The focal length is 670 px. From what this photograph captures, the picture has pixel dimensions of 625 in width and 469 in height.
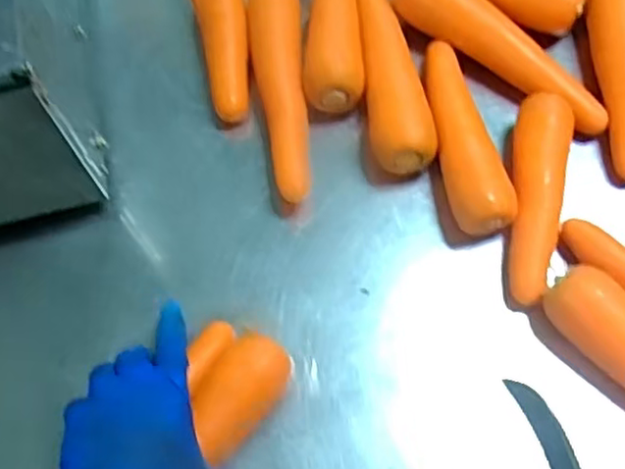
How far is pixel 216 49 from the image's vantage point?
0.549 m

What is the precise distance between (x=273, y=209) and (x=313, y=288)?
7.2 centimetres

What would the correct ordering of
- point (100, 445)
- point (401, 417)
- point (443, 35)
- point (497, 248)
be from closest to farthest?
point (100, 445) → point (401, 417) → point (497, 248) → point (443, 35)

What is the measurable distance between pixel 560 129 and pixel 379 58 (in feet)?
0.484

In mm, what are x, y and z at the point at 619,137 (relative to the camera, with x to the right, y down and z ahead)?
(232, -73, 509)

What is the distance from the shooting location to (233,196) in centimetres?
52.1

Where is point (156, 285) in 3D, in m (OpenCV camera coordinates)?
(-0.113, 0.037, 0.481)

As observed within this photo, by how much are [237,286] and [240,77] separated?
180 millimetres

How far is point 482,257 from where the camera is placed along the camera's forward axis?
49.5 centimetres

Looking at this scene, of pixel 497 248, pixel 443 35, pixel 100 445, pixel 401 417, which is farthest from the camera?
pixel 443 35

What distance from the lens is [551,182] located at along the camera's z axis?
480 mm

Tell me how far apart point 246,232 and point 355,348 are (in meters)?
0.121

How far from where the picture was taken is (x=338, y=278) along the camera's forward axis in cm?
48.8

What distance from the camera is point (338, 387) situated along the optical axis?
1.485ft

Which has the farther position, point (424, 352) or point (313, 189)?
point (313, 189)

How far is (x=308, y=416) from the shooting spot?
0.446 meters

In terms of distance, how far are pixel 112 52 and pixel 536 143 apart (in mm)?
365

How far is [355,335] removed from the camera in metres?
0.468

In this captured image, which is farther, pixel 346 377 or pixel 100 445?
pixel 346 377

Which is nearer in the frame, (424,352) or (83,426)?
(83,426)

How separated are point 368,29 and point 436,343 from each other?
26.2 cm

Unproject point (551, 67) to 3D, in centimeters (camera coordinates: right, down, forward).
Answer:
(18.7, -13.1, 52.5)

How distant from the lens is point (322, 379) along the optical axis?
1.494 ft
